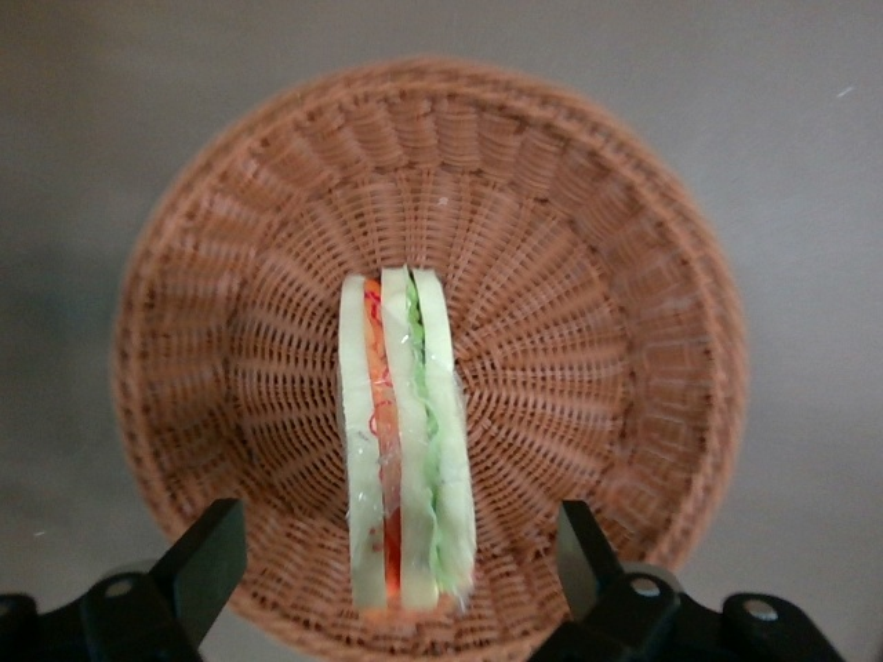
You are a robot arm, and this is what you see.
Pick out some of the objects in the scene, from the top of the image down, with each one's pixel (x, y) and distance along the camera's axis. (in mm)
- brown wicker basket: [596, 313]; 280 mm
- wrapped sandwich: [411, 508]; 200 mm

